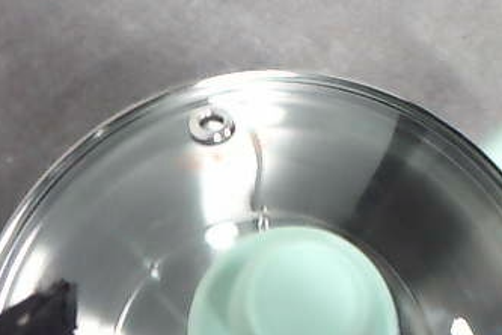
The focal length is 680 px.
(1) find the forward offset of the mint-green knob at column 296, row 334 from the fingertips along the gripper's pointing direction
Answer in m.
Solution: 0.011 meters
